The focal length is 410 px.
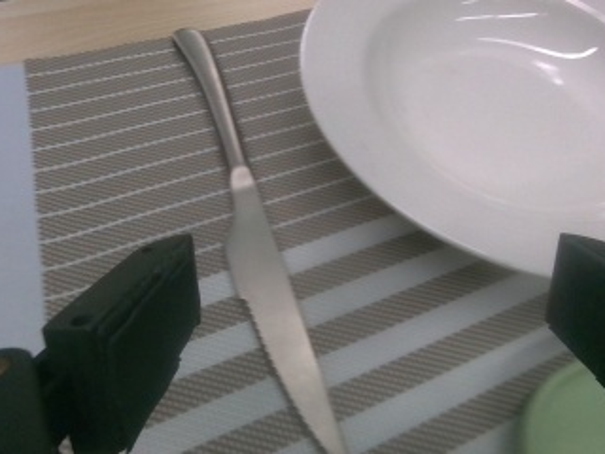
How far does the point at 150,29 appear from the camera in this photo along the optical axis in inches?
9.43

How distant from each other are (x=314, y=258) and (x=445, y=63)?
0.132m

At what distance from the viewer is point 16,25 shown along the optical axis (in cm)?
24.4

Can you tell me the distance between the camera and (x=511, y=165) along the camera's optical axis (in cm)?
18.7

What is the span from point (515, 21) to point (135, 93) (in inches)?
8.30

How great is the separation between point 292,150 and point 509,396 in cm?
13.7

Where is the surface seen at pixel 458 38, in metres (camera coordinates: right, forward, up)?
(0.086, 0.219, 0.103)

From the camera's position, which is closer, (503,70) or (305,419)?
(305,419)

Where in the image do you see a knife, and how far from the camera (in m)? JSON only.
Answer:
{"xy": [256, 248], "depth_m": 0.168}

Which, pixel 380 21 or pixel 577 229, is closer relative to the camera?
pixel 577 229

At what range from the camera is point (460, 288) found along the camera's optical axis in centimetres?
16.1

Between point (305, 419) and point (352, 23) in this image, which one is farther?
point (352, 23)

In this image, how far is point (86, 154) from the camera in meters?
0.194

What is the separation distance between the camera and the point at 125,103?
21.0 centimetres

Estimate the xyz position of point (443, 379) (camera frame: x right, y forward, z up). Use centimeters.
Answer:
(5.1, 14.4, -5.5)

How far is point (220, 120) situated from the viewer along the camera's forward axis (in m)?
0.202

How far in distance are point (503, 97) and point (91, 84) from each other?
0.700ft

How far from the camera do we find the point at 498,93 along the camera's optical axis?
0.210 metres
